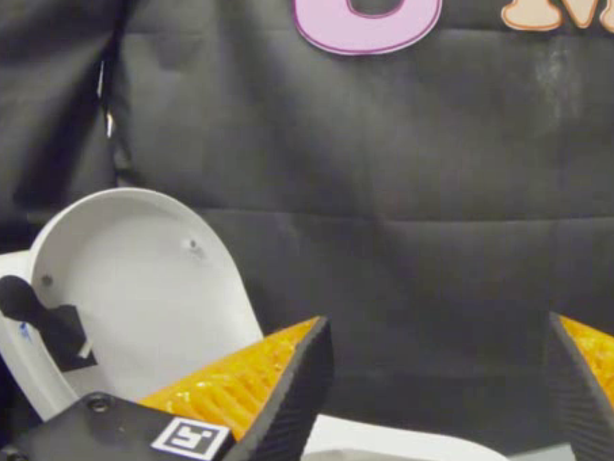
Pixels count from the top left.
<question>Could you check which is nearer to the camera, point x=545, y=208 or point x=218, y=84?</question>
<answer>Point x=545, y=208.</answer>
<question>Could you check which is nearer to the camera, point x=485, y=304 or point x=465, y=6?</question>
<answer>Point x=465, y=6.</answer>
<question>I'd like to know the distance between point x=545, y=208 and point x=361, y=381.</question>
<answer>Roughly 19.8 inches.</answer>
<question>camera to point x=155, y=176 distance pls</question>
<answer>Roughly 31.2 inches.</answer>
